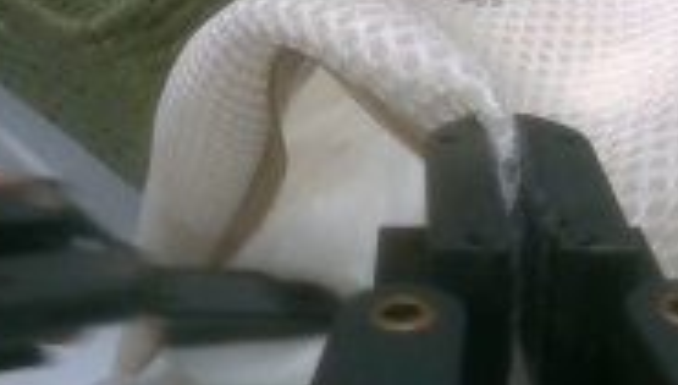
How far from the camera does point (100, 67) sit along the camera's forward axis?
11.58 inches

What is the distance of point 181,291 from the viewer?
0.181 m

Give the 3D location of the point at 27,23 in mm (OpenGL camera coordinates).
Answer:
(-118, 65, -315)

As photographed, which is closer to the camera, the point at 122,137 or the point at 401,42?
the point at 401,42

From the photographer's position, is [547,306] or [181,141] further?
[181,141]

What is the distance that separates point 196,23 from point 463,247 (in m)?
0.250

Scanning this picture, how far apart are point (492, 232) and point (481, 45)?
81 mm

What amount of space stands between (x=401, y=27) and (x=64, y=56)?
223mm

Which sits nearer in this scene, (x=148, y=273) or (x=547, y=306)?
(x=547, y=306)

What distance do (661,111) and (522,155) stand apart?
5.4 cm

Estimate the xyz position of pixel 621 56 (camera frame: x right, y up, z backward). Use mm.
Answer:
(56, 27, -153)

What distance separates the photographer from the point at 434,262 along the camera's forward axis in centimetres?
7.8

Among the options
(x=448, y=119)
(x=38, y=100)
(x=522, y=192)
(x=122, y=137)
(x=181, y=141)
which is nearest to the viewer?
(x=522, y=192)

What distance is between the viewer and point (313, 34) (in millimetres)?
130

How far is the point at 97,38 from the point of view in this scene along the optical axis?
283 millimetres

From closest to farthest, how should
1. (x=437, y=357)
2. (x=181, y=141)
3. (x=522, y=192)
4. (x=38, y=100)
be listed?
1. (x=437, y=357)
2. (x=522, y=192)
3. (x=181, y=141)
4. (x=38, y=100)

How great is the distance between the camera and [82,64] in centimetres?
30.5

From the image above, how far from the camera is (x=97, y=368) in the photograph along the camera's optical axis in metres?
0.354

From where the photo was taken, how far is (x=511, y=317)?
7.9 cm

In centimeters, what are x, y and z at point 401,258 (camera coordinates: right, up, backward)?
(0.7, -0.7, -8.7)

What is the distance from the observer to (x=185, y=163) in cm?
17.6

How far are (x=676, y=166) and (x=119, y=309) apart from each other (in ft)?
0.390
